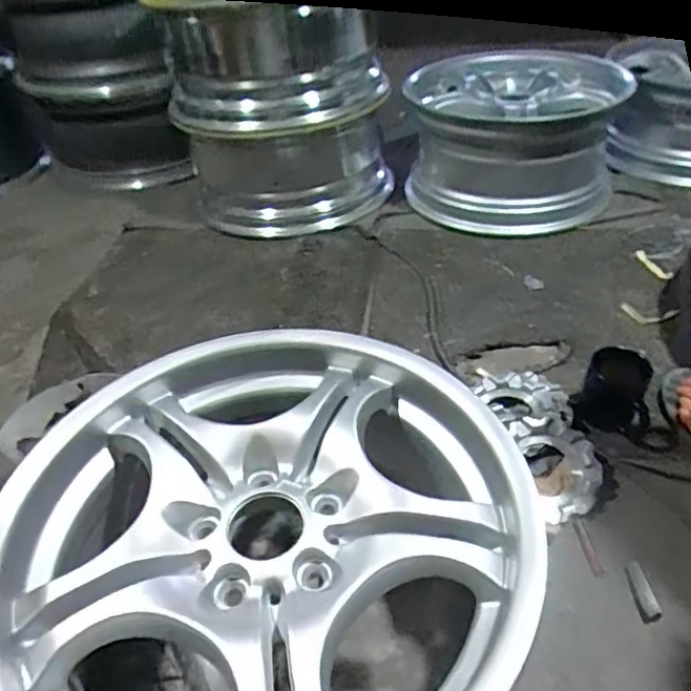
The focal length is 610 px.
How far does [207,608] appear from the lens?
1.541 ft

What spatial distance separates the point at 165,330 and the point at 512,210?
0.785 metres

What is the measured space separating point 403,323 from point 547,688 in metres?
0.628

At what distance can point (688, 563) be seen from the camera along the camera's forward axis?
2.185 feet

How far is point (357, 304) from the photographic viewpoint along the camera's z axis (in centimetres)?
111.8

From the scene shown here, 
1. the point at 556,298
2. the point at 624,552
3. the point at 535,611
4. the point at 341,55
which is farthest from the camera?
the point at 341,55

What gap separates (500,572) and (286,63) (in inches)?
39.28

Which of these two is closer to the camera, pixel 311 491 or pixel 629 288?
pixel 311 491

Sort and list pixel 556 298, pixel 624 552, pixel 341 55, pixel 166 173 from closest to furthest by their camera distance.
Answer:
pixel 624 552
pixel 556 298
pixel 341 55
pixel 166 173

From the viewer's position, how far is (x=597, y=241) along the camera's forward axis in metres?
1.219

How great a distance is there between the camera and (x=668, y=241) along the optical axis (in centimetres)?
118.7

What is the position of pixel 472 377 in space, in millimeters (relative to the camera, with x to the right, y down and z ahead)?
(194, 49, 929)

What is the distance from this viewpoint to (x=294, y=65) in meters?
1.170

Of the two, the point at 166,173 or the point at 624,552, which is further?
the point at 166,173

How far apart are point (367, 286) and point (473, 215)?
1.388ft

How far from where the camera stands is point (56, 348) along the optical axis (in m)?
1.069

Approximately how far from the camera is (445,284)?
114.0cm

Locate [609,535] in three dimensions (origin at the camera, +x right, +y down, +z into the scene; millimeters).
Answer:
(308, 221, 707)

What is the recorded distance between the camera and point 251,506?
55.9 centimetres

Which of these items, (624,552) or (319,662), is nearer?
(319,662)

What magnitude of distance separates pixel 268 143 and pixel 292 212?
0.508ft

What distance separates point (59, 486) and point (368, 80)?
1.050 meters

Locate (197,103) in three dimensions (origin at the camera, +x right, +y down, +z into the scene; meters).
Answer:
(-0.297, -0.488, 1.222)
